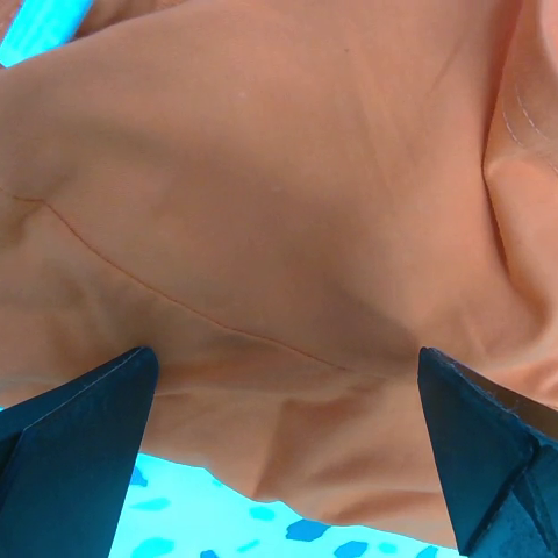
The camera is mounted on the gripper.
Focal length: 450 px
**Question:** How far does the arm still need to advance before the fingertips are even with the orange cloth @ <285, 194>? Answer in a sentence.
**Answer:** Along the gripper's pointing direction, the orange cloth @ <285, 194> lies ahead of the fingertips by 1.3 in.

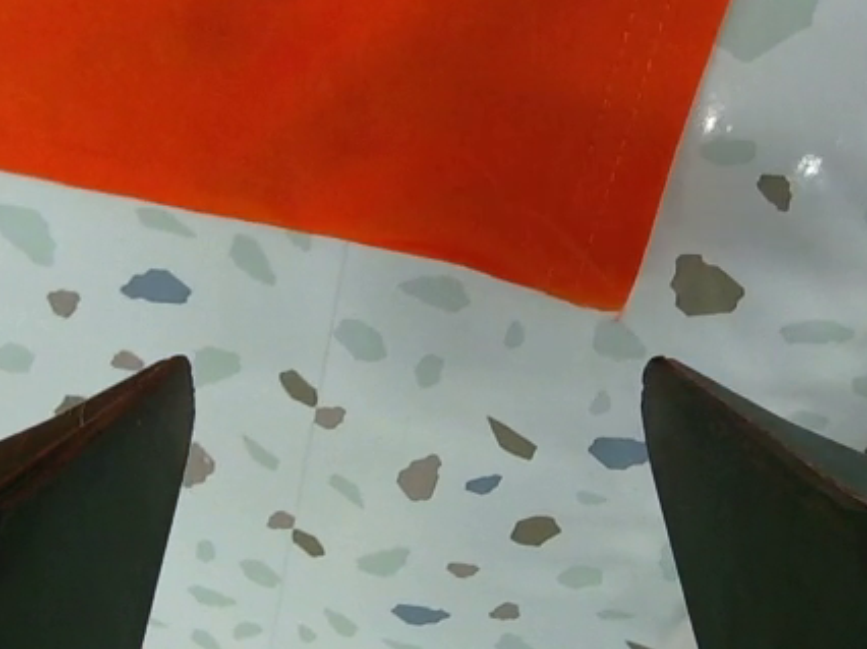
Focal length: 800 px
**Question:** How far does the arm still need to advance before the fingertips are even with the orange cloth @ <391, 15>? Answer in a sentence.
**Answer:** Along the gripper's pointing direction, the orange cloth @ <391, 15> lies ahead of the fingertips by 2.7 in.

